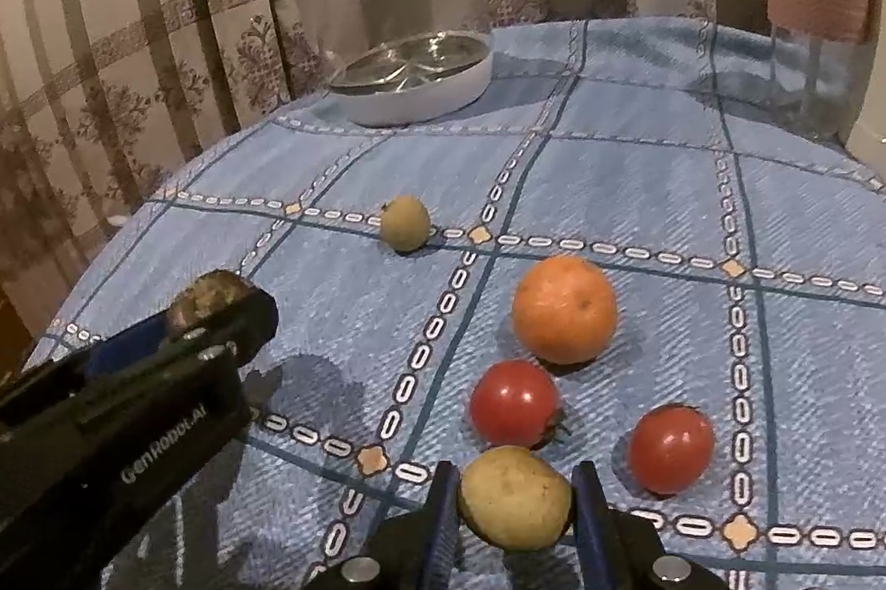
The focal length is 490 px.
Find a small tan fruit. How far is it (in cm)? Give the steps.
Location: (405, 222)
Edges: (379, 230), (430, 218)
Apparent span = √((430 − 379)² + (230 − 218)²) = 52 px
Physical span ≈ 2.6 cm
Distance from the camera = focal length × physical span ÷ apparent span = 490 × 2.6 ÷ 52 = 24.5 cm
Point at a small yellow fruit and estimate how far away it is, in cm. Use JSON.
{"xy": [515, 499], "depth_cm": 10.6}
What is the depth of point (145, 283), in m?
0.239
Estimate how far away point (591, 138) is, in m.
0.312
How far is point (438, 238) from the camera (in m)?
0.250
